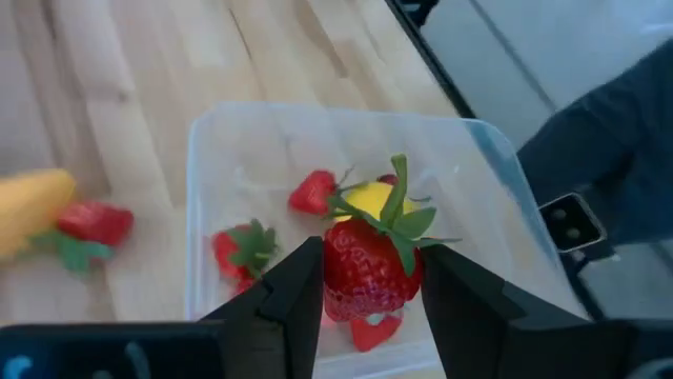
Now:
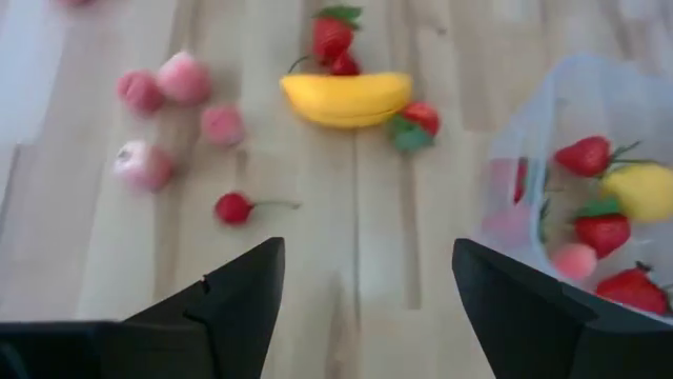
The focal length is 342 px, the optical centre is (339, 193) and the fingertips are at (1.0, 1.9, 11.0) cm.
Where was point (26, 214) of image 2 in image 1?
out of view
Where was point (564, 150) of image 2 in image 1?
[295, 192]
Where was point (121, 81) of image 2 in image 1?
out of view
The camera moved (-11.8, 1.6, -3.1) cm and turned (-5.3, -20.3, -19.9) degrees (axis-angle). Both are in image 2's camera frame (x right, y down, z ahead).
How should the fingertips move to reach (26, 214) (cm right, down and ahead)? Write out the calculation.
Same point in image 1: out of view, so can't triangulate
Depth by eye ≈ 21.7 cm
Right of the camera ≈ -20.1 cm
Down from the camera ≈ 1.4 cm
From the fingertips = (right, down, depth) - fingertips = (-20.1, 1.4, 21.7) - (1.0, 1.9, 11.0) = (-21.1, -0.5, 10.7) cm
Between the fingers? no
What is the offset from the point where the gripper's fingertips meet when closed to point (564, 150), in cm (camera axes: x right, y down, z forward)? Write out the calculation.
Same point in image 1: (295, 192)
Lens distortion: small
Corrected for the turn = (295, 192) rotated by (5.3, 20.3, 19.9) degrees = (424, 166)
Shift in x = 424 - 564 = -140 px
Pixels from centre = 424 - 339 = 85 px
Depth = (focal length × move right - pixels from centre × move ahead) / shift = (342 × (-11.8) - 85 × (-3.1)) / (-140) = (-4035.6 - (-263.5)) / (-140) = -3772.1 / (-140) = 26.9 cm
Right of the camera ≈ 17.9 cm
Down from the camera ≈ -3.5 cm
From the fingertips = (right, down, depth) - fingertips = (17.9, -3.5, 26.9) - (1.0, 1.9, 11.0) = (16.9, -5.4, 15.9) cm
Between the fingers? no
